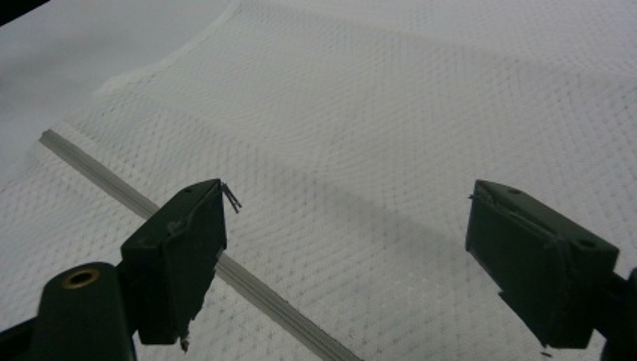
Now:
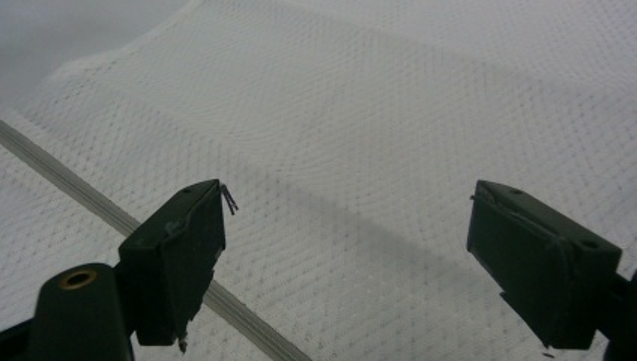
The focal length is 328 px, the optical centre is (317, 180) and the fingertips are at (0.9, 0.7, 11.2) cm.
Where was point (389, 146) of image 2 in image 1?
[423, 145]
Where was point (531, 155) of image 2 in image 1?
[571, 150]
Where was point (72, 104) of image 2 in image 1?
[118, 115]
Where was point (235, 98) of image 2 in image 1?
[268, 104]
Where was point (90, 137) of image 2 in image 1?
[135, 146]
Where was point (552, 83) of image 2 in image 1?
[590, 76]
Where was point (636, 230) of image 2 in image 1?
out of view
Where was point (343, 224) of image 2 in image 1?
[381, 223]
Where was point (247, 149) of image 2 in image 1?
[283, 152]
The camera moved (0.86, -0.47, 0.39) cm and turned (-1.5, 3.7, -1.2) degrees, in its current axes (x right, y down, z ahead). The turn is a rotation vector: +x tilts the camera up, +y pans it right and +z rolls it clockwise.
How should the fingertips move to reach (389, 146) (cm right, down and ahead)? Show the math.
Same point in image 1: (423, 145)
Lens distortion: small
Without the rotation = (423, 145) rotated by (1.5, -3.7, 1.2) degrees = (401, 139)
Parallax in x = 401 - 389 = 12 px
Pixels from centre = 401 - 317 = 84 px
Depth = (focal length × move right - pixels from centre × move ahead) / parallax = (328 × 0.86 - 84 × 0.39) / 12 = (282.08 - 32.76) / 12 = 249.32 / 12 = 20.8 cm
Right of the camera = (x - centre x) × depth / focal length = (389 - 317) × 20.8 / 328 = 4.6 cm
Down from the camera = (y - centre y) × depth / focal length = (146 - 180) × 20.8 / 328 = -2.2 cm
Offset = (right, down, depth) - fingertips = (4.6, -2.2, 20.8) - (0.9, 0.7, 11.2) = (3.7, -2.9, 9.6) cm
Between the fingers? no
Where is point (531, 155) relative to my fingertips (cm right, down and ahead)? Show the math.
Same point in image 1: (571, 150)
Lens distortion: small
Without the rotation = (571, 150) rotated by (1.5, -3.7, 1.2) degrees = (540, 148)
Parallax in x = 540 - 531 = 9 px, too small to triangulate
Estimated depth ≈ 19.6 cm
Right of the camera = (x - centre x) × depth / focal length = (531 - 317) × 19.6 / 328 = 12.8 cm
Down from the camera = (y - centre y) × depth / focal length = (155 - 180) × 19.6 / 328 = -1.5 cm
Offset = (right, down, depth) - fingertips = (12.8, -1.5, 19.6) - (0.9, 0.7, 11.2) = (11.9, -2.2, 8.4) cm
Between the fingers? no
